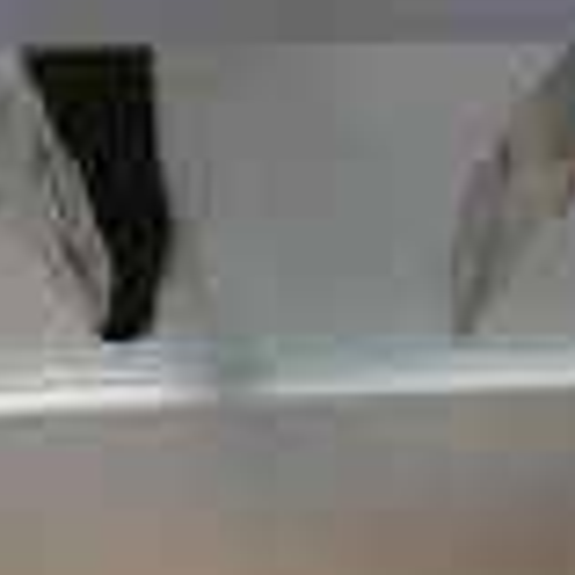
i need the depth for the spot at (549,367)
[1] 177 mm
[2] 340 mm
2
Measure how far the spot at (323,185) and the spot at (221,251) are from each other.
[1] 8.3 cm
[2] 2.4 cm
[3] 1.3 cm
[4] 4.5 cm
4
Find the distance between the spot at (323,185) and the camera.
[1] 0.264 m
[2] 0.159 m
1
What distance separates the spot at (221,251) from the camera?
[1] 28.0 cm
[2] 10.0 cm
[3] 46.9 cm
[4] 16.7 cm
1
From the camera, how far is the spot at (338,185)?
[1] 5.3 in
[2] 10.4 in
2
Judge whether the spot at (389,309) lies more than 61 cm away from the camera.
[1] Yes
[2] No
2
